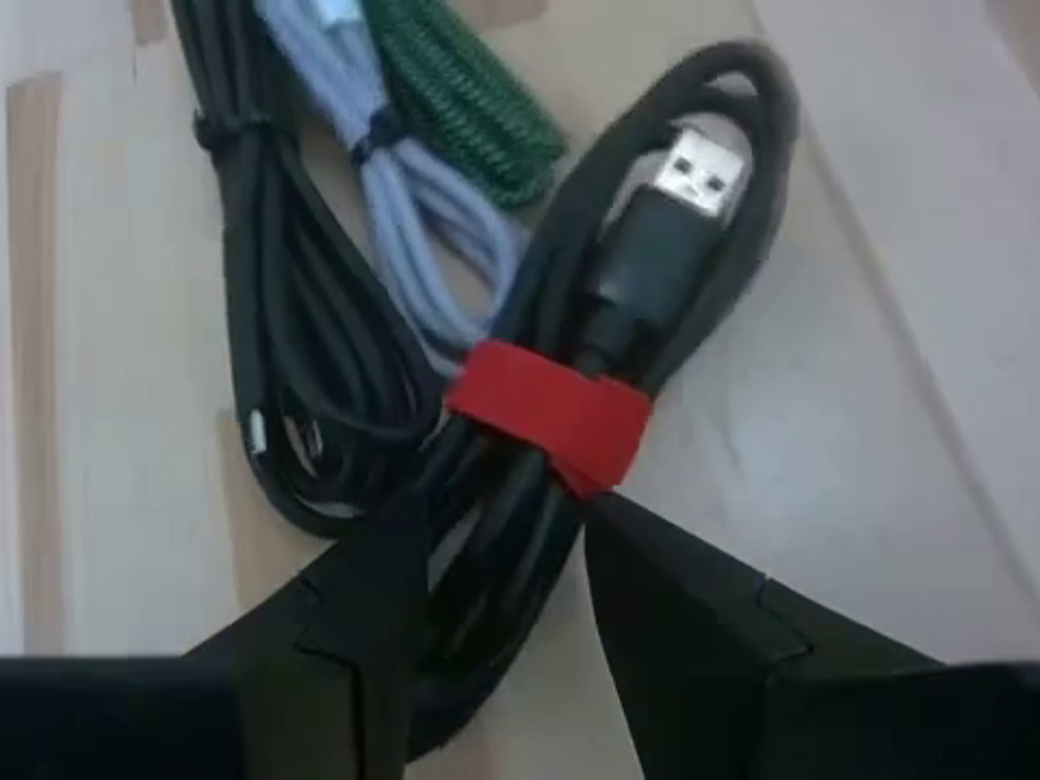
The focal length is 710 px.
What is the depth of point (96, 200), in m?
0.165
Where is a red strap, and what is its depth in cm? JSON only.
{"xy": [547, 417], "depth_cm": 10.3}
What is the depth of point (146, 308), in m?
0.154
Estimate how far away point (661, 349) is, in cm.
11.2
